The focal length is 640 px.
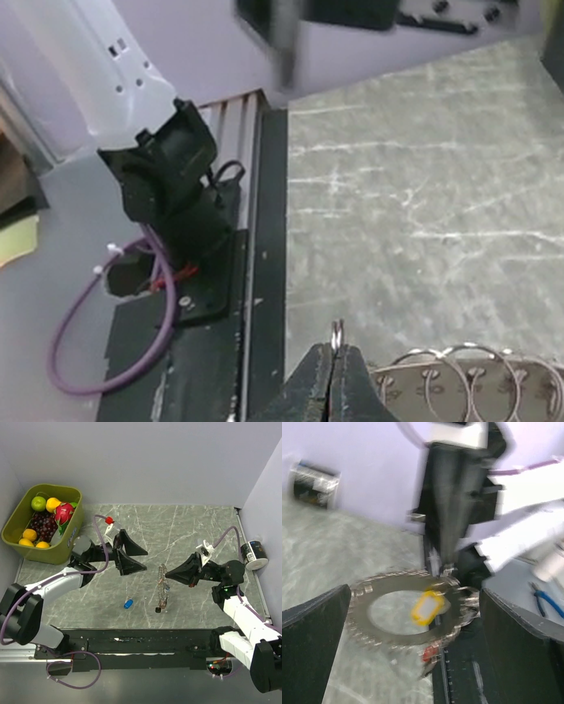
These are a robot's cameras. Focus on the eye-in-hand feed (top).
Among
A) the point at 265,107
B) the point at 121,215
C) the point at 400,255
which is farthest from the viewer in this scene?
the point at 265,107

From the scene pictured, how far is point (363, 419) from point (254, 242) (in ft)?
1.773

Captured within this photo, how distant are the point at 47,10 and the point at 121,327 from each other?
268 mm

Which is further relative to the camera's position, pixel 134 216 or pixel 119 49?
pixel 134 216

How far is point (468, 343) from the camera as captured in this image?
44.7 cm

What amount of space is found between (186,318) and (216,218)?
0.103 metres

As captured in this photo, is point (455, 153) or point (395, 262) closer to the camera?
point (395, 262)

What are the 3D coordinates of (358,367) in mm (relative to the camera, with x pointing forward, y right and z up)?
(122, 15, -31)

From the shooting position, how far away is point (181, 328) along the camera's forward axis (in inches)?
22.23

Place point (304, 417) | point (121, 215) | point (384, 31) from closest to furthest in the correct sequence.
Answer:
point (304, 417) < point (384, 31) < point (121, 215)

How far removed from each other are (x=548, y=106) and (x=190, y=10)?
432 millimetres

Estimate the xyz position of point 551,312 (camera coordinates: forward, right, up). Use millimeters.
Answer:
(445, 197, -74)

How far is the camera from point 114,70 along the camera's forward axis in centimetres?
50.9

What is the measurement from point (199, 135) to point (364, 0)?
1.126 feet

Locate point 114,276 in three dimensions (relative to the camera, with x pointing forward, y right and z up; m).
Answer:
(0.647, -0.163, -0.066)

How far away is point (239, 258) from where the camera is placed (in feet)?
2.014

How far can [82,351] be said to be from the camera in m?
0.584

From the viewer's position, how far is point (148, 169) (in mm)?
540

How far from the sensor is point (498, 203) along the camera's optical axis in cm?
55.5

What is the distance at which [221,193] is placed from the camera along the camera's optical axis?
0.694 metres

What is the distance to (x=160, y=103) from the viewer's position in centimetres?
53.5

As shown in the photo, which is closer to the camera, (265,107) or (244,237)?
(244,237)

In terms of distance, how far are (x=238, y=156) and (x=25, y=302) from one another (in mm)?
276
